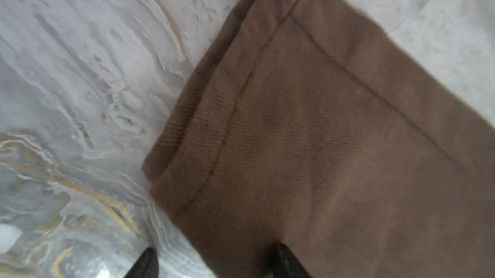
Robot: what's my move to the cloth @ column 317, row 149 in my own frame, on all axes? Answer in inches. A rough figure will do. Reply in plain English.

2 inches to the right, 1 inch up and 1 inch forward.

